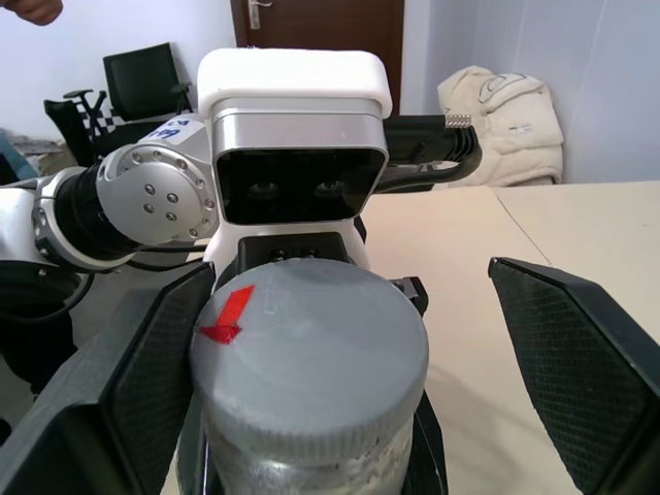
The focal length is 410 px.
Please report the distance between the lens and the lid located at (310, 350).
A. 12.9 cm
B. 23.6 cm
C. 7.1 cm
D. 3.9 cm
C. 7.1 cm
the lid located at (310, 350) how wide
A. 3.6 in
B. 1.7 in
B. 1.7 in
